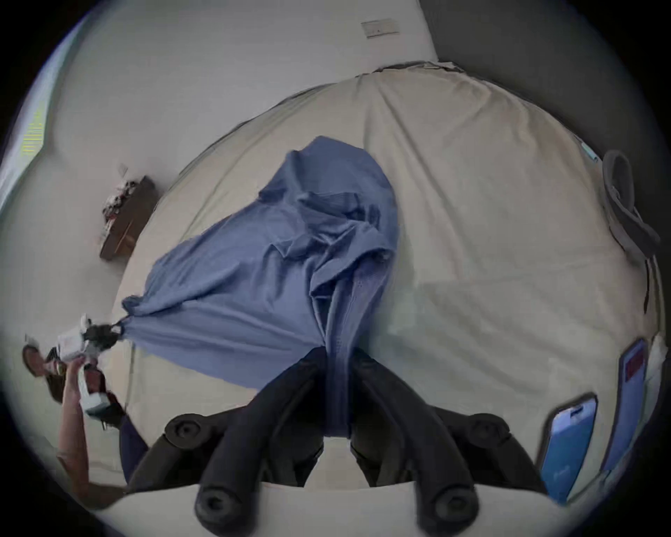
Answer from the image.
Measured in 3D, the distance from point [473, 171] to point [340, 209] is 7.5 in.
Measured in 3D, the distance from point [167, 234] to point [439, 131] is 32.2 in.
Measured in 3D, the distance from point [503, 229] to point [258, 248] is 11.6 in.
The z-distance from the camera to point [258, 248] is 9.8 in.
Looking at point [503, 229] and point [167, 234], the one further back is point [167, 234].
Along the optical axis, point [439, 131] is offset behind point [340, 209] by 1.8 in.
